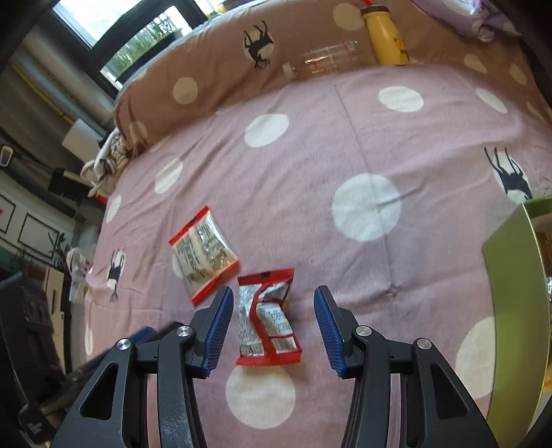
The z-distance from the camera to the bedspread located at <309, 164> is 22.6cm.
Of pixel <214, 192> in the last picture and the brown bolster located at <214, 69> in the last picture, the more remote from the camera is the brown bolster located at <214, 69> in the last picture.
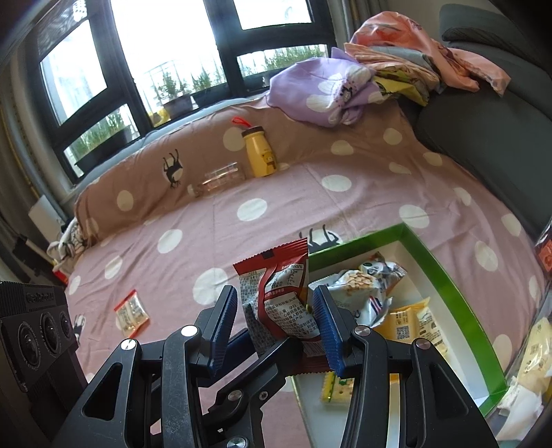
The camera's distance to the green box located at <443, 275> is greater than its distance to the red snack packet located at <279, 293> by 7.8cm.
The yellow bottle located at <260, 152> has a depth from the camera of 53.2cm.
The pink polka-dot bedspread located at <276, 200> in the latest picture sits 46.0cm from the camera.
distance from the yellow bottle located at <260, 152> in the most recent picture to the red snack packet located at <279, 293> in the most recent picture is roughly 49.1cm
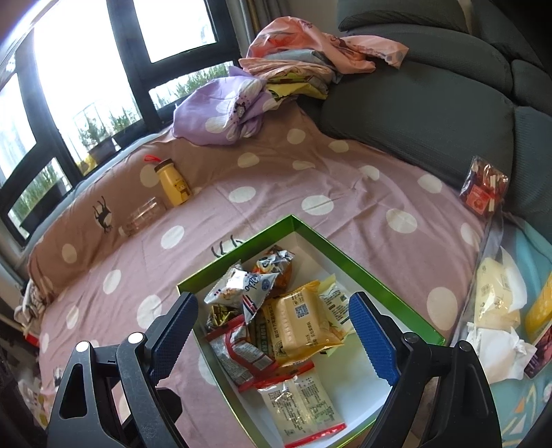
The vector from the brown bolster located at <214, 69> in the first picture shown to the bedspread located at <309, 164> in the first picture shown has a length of 35.7cm.
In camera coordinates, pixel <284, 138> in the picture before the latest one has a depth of 55.1cm.
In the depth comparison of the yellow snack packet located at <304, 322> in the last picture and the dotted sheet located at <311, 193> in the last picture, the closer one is the yellow snack packet.
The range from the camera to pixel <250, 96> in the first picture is 36.7cm.
